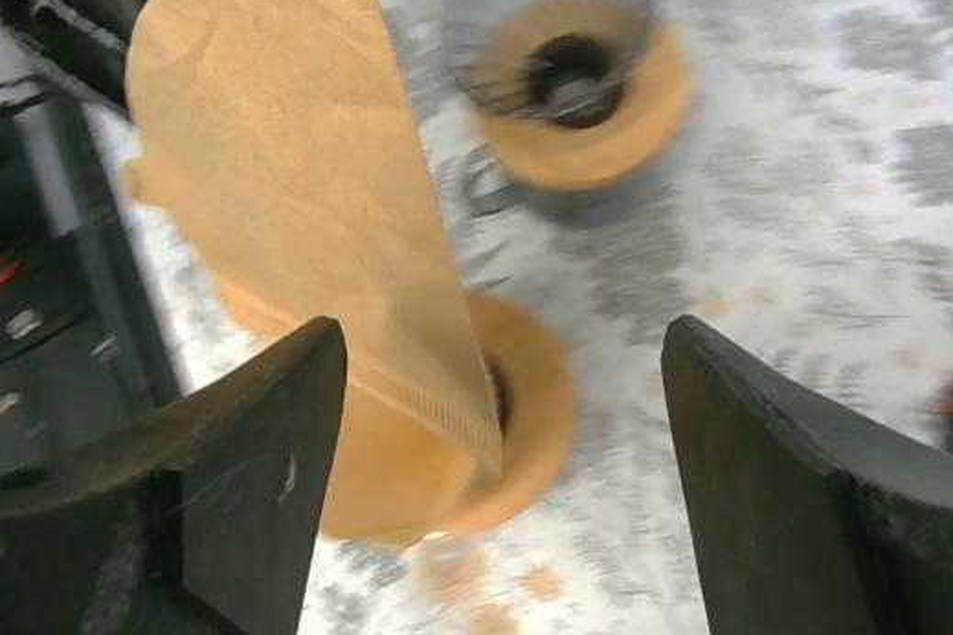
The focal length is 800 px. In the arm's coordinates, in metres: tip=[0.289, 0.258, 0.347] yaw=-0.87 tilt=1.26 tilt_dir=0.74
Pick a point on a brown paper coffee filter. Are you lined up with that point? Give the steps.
Brown paper coffee filter: at (280, 166)
Spot straight below the gripper: (589, 483)
Offset right in the picture ~ -0.041 m
Offset up in the picture ~ 0.031 m
Picture right, in the arm's axes = (cos(yaw), sin(yaw)) = (cos(-0.87), sin(-0.87)) = (0.645, -0.764)
Picture up, in the arm's axes = (-sin(yaw), cos(yaw)) = (0.764, 0.645)
Move = offset right * picture right + offset up * picture up = -0.041 * (0.645, -0.764) + 0.031 * (0.764, 0.645) = (-0.003, 0.051) m
Goal = tip + move = (0.289, 0.258) + (-0.003, 0.051) = (0.286, 0.309) m
Distance to move = sqrt((-0.003)**2 + 0.051**2) = 0.051 m
Lined up (within 0.02 m)? 0.051 >= 0.02, so no
